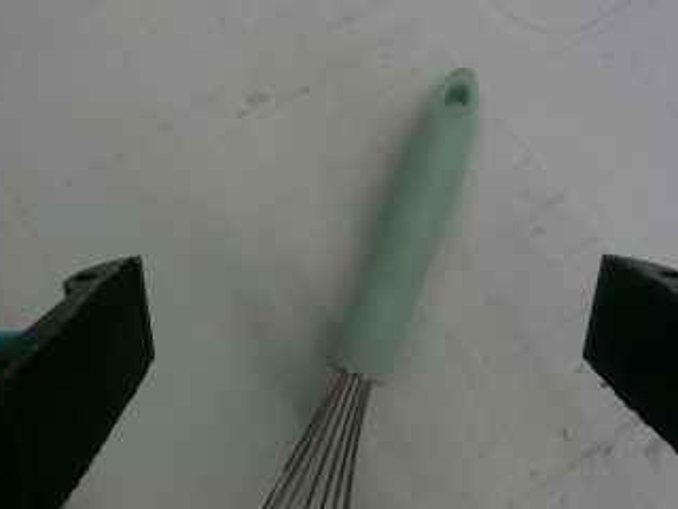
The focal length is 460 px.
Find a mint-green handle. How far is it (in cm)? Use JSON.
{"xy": [416, 213], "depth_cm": 15.9}
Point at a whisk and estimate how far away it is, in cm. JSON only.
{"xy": [312, 482], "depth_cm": 16.3}
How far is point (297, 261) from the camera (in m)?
0.182
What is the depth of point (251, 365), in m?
0.174
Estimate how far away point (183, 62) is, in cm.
20.7
